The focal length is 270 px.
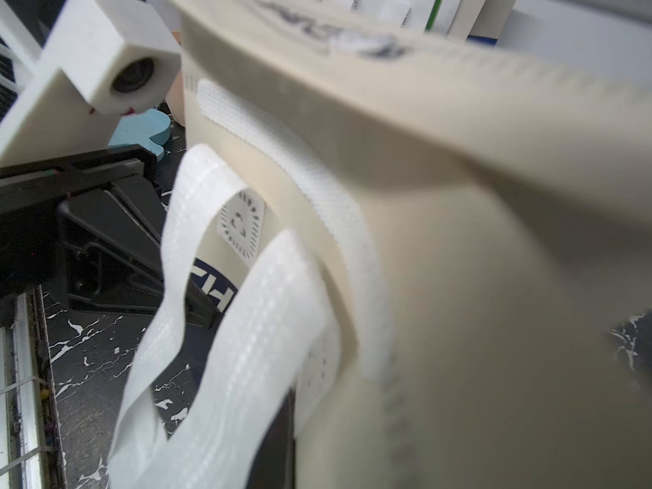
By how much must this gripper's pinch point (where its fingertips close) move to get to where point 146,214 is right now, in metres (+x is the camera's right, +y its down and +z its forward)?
(-0.078, -0.065, 0.030)

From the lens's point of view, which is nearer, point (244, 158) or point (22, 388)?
point (244, 158)

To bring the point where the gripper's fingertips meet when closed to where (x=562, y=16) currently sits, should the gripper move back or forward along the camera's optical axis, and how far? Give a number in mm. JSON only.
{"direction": "forward", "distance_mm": 350}

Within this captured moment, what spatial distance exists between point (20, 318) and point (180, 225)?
12.84 inches

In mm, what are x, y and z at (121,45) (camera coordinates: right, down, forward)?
(-61, -55, 77)

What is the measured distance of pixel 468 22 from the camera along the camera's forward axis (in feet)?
1.316

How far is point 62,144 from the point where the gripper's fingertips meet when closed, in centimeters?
14.3

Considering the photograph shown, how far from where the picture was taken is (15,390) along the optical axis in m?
0.216

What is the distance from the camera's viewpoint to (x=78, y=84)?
82mm

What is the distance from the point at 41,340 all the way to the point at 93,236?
249 millimetres

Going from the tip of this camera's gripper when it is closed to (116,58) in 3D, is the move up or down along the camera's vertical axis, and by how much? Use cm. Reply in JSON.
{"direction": "up", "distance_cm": 10.5}

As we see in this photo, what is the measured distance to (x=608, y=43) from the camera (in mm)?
422

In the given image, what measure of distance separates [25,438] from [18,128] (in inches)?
10.13

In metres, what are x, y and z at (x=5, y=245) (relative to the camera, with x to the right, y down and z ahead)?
(-0.117, 0.000, 0.088)

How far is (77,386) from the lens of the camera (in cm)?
22.8

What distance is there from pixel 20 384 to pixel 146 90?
0.296 metres

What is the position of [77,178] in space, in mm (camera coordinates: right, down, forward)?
(-113, -28, 113)

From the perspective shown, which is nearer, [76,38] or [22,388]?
[76,38]

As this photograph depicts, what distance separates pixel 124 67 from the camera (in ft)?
0.273

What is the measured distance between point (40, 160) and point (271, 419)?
143 mm

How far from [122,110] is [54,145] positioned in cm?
4.1

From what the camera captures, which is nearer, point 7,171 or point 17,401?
point 7,171

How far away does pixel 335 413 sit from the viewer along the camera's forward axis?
74 millimetres

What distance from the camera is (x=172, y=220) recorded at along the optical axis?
0.085 meters

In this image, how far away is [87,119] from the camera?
0.349 ft

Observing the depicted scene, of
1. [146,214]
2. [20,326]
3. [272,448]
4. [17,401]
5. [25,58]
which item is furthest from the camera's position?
[20,326]

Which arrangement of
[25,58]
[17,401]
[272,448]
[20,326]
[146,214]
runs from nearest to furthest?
[272,448]
[25,58]
[146,214]
[17,401]
[20,326]
